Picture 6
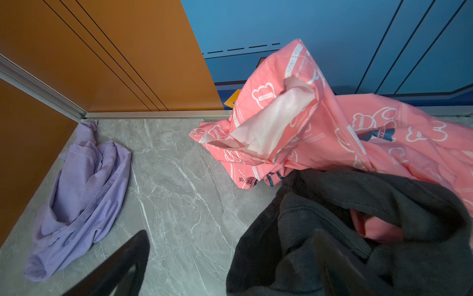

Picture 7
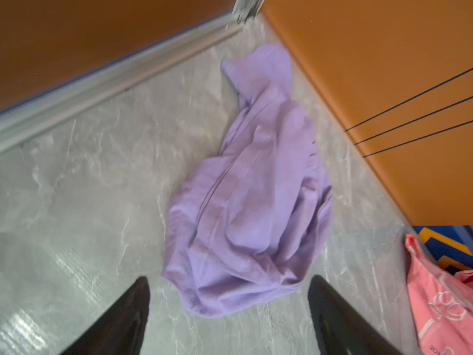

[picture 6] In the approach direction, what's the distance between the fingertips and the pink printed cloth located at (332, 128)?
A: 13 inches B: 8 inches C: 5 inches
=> C
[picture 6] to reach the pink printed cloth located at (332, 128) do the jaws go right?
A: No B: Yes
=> B
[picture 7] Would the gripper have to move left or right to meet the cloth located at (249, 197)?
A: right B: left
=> A
